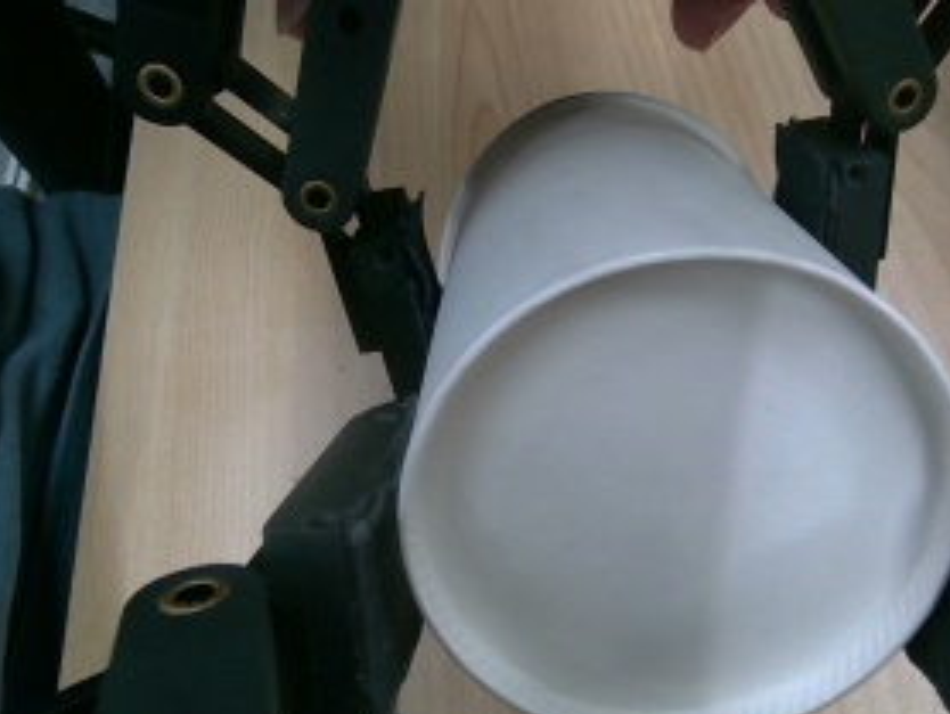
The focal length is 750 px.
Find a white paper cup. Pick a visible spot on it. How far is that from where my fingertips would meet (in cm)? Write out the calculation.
Where the fingertips would meet: pixel (644, 452), depth ≈ 11.2 cm
White paper cup: pixel (691, 469), depth ≈ 6.7 cm
Ahead = object depth - fingertip depth = 6.7 - 11.2 = -4.5 cm
Right of the fingertips ≈ 0.1 cm
Down from the fingertips ≈ -0.1 cm
Total distance = √(ahead² + right² + down²) = √((-4.5)² + 0.1² + (-0.1)²) = 4.5 cm
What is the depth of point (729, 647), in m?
0.073
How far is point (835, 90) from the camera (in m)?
0.112
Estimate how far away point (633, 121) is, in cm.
9.9
